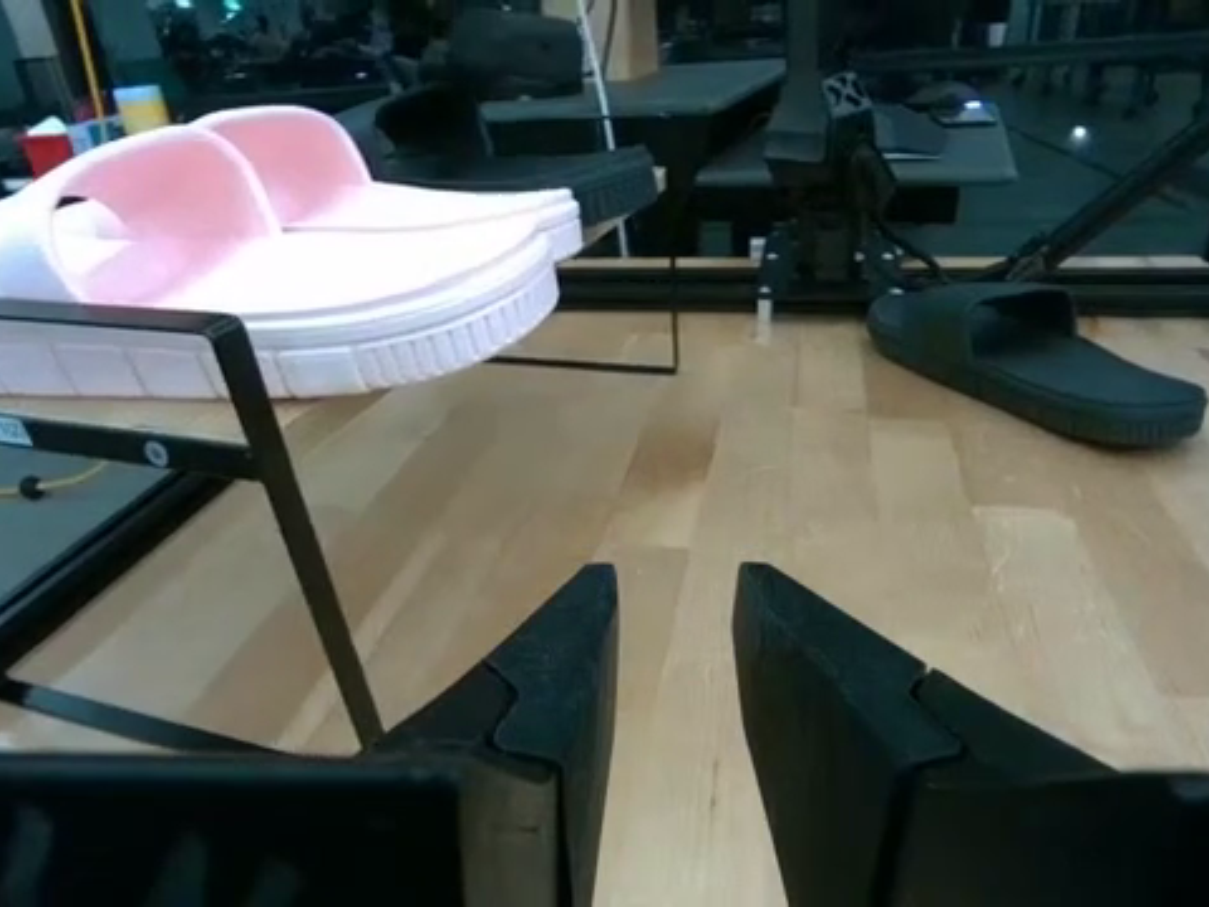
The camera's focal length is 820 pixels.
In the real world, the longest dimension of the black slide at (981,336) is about 213 mm.
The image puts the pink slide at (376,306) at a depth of 220 mm.
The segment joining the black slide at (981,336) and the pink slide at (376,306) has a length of 454 mm.
